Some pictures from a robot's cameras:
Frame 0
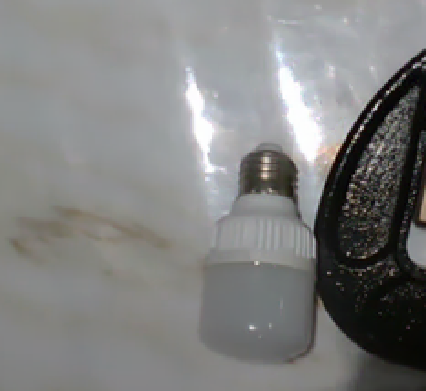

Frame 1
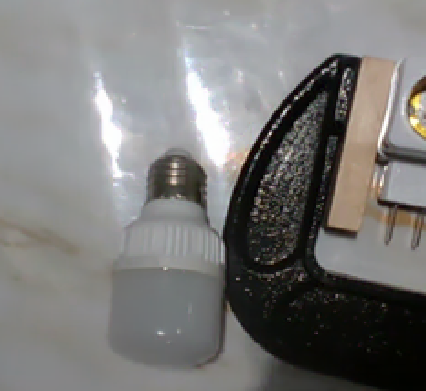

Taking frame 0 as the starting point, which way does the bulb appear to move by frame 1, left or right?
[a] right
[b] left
[b] left
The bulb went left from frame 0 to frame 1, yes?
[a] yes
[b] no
[a] yes
